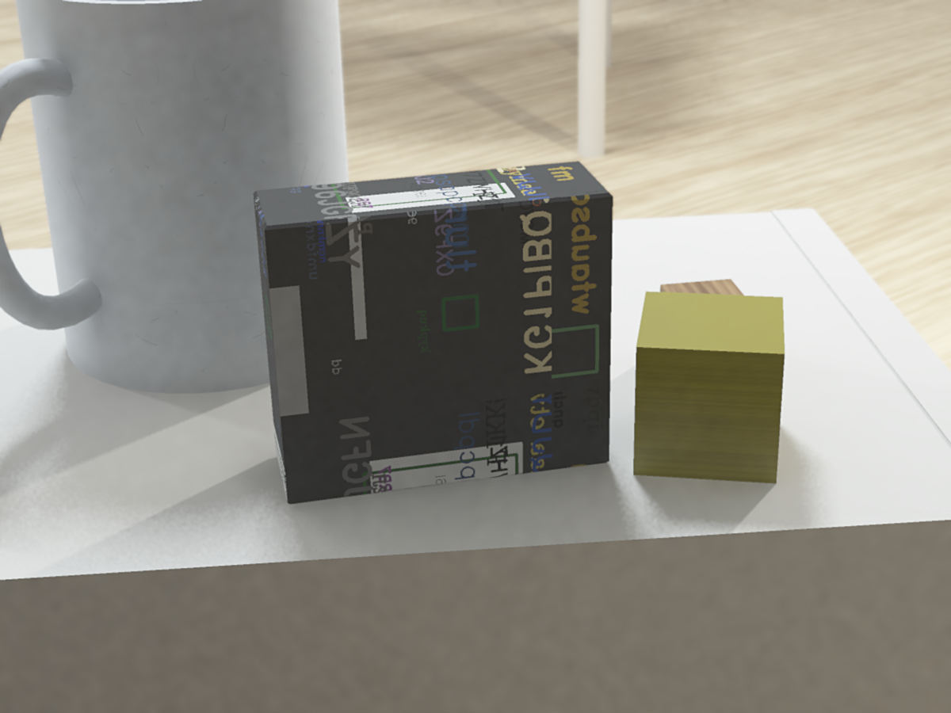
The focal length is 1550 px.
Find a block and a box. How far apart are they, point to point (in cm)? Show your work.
Block: at (708, 387), depth: about 38.9 cm
Box: at (437, 327), depth: about 38.1 cm
Offset in the image plane: about 7.0 cm
Depth offset = 38.9 - 38.1 = 0.8 cm
Straight-line distance = sqrt(offset in the image plane^2 + depth offset^2) = sqrt(7.0^2 + 0.8^2) = 7.0 cm
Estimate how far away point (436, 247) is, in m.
0.373
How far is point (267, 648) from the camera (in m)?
0.379
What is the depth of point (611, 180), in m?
1.582
